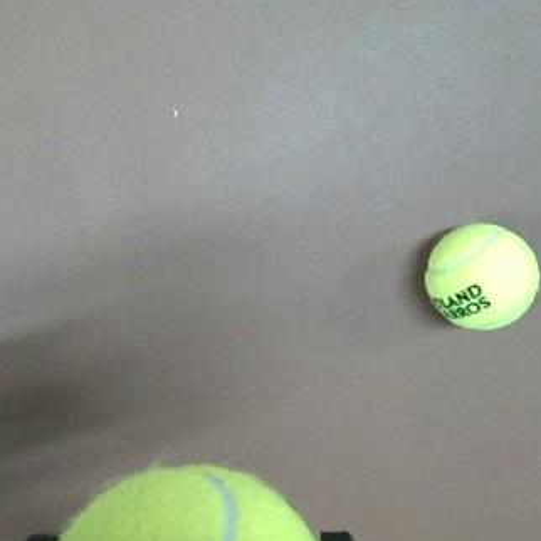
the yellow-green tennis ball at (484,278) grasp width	7 cm.
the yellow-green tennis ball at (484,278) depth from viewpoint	39 cm.
